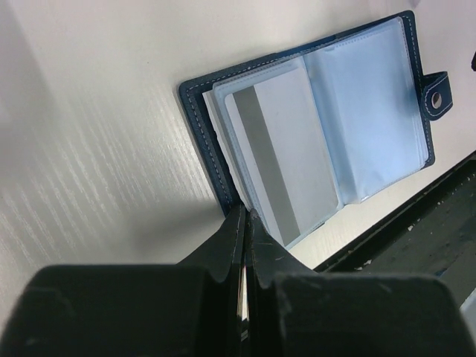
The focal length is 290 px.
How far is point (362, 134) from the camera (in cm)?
17.0
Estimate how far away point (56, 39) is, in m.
0.108
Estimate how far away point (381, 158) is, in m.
0.178
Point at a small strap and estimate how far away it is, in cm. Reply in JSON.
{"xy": [436, 100], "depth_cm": 18.2}
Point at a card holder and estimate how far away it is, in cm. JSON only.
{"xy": [306, 129], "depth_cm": 15.7}
